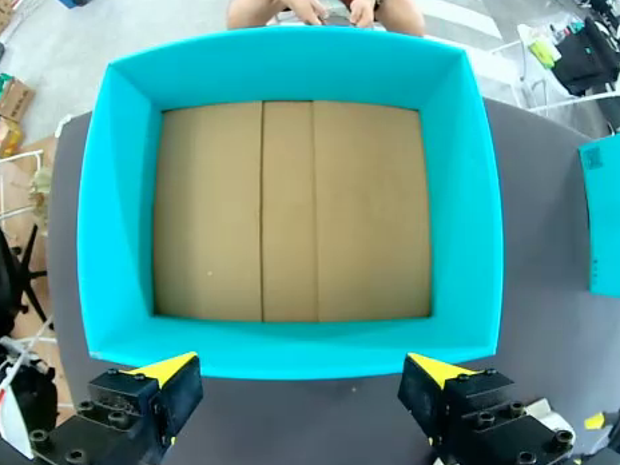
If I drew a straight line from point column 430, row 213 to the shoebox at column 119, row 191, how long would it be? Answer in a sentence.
From point column 430, row 213 to the shoebox at column 119, row 191 it is 36.9 centimetres.

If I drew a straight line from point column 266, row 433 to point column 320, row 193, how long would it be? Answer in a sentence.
From point column 266, row 433 to point column 320, row 193 it is 33.4 centimetres.

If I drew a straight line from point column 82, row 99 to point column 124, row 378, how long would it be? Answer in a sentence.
From point column 82, row 99 to point column 124, row 378 it is 183.8 centimetres.

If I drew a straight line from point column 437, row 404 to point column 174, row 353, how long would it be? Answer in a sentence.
From point column 437, row 404 to point column 174, row 353 it is 21.7 centimetres.

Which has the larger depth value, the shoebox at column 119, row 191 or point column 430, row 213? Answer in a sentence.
Of the shoebox at column 119, row 191 and point column 430, row 213, the camera is farther from point column 430, row 213.

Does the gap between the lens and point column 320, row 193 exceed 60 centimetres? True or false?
false

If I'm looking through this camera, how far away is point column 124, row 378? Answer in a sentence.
Measured from the camera, point column 124, row 378 is 6.8 centimetres away.

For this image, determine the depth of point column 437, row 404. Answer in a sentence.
The distance between the lens and point column 437, row 404 is 7.3 centimetres.

